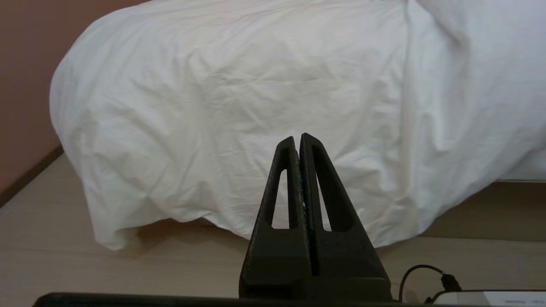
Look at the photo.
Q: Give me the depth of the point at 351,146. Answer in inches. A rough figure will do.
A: Estimated at 20 in.
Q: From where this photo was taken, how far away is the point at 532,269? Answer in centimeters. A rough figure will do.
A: Maybe 71 cm.
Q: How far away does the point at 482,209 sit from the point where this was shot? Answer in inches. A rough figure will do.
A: Maybe 27 in.
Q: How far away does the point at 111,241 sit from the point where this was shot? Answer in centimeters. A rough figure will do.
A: Roughly 67 cm.
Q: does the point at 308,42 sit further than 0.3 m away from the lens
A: Yes.
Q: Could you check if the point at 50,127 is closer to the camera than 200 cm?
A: Yes.
